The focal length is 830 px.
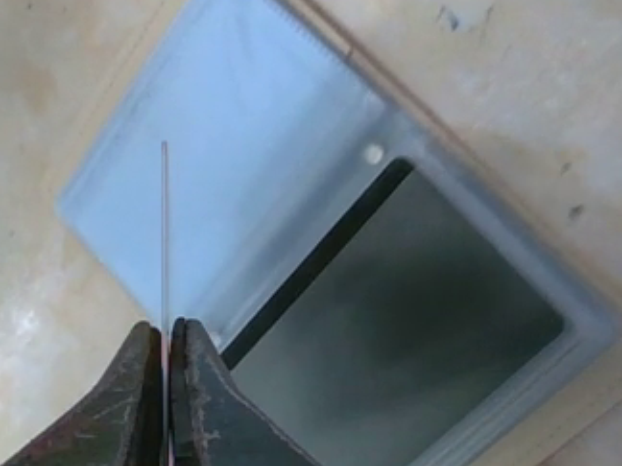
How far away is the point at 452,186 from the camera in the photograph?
0.638 ft

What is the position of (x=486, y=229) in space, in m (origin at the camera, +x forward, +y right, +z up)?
(0.192, 0.038, 0.001)

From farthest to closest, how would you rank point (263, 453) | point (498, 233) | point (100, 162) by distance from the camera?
1. point (100, 162)
2. point (498, 233)
3. point (263, 453)

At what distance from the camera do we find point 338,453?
0.220 m

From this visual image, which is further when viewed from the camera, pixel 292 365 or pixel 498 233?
pixel 292 365

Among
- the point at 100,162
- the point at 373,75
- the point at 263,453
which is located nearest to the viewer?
the point at 263,453

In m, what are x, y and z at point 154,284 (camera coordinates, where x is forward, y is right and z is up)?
(0.248, -0.048, -0.016)

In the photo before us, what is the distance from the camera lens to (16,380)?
28.8cm

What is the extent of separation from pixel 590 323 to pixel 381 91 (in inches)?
2.84

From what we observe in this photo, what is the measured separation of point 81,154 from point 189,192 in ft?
0.175

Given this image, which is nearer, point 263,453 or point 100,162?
point 263,453

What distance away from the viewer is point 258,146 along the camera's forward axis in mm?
222

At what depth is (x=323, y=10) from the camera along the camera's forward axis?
8.66 inches

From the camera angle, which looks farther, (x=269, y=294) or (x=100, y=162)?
(x=100, y=162)

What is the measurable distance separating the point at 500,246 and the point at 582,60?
0.147 ft

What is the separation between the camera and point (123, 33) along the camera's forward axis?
25.1cm

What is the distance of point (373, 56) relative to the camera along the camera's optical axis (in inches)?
8.45

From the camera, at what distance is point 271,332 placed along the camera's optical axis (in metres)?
0.224

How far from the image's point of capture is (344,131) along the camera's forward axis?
8.28 inches

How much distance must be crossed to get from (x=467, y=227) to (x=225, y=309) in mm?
73

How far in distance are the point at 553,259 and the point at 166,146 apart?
0.350 feet

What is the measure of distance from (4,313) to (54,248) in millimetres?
37

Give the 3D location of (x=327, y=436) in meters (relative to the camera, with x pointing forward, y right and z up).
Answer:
(0.221, 0.003, -0.053)
